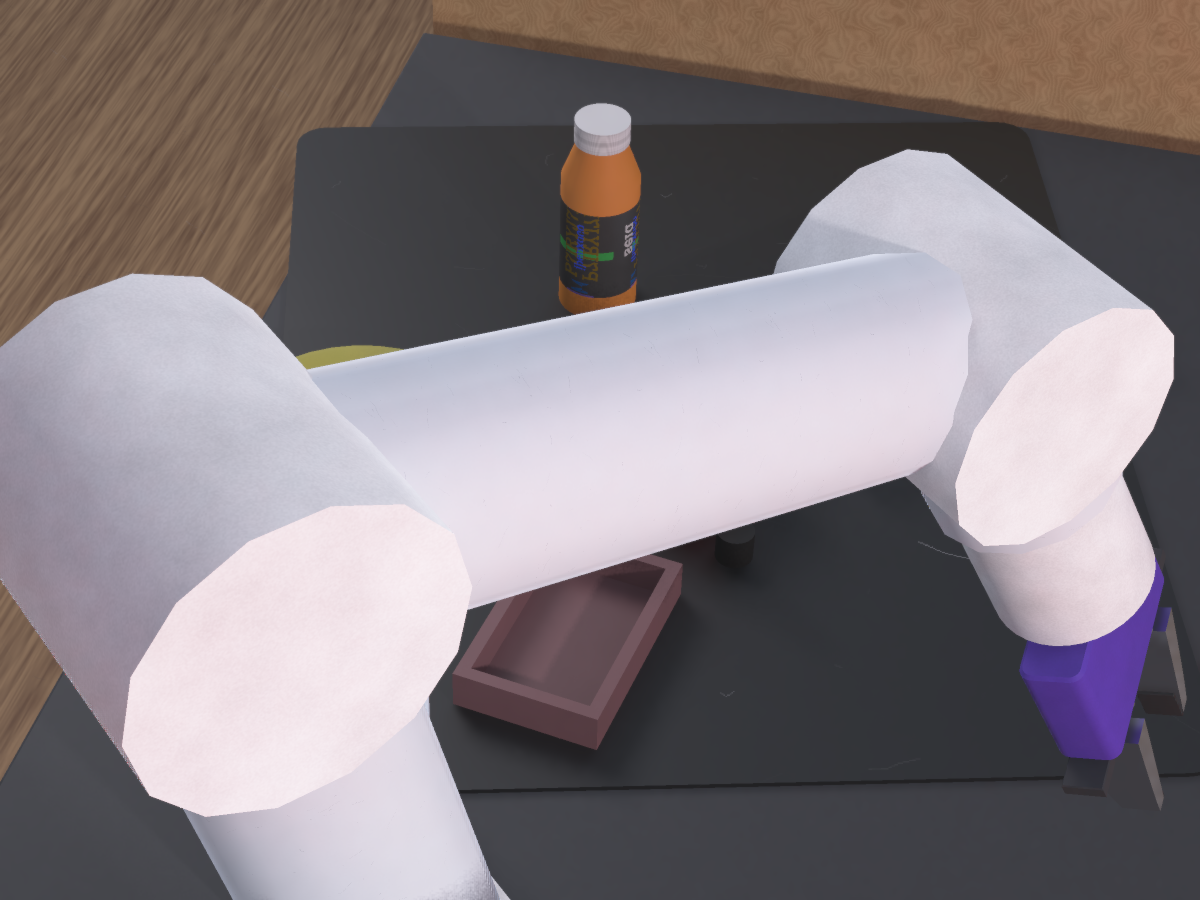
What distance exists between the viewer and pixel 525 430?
2.099 ft

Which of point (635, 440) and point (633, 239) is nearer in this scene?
point (635, 440)

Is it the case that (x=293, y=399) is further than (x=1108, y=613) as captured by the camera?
No

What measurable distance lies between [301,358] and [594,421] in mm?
671

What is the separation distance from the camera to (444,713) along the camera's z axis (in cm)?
114.5

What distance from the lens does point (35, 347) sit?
60.0cm

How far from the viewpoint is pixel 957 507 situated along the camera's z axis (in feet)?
2.560

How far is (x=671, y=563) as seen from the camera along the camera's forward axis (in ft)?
3.916

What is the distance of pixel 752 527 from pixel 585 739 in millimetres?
154

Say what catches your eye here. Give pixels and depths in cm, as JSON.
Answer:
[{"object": "bottle", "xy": [599, 213], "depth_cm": 131.8}]

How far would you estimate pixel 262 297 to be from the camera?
275.9 centimetres

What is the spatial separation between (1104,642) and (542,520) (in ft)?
1.100

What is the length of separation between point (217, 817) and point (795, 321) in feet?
0.723

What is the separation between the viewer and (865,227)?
0.804 m

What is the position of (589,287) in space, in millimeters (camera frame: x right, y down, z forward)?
(-6, -89, 1351)

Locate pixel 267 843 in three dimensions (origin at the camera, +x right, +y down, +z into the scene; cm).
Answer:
(-8.8, 10.4, 65.2)

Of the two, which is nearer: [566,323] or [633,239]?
[566,323]

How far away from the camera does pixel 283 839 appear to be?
65.1 centimetres
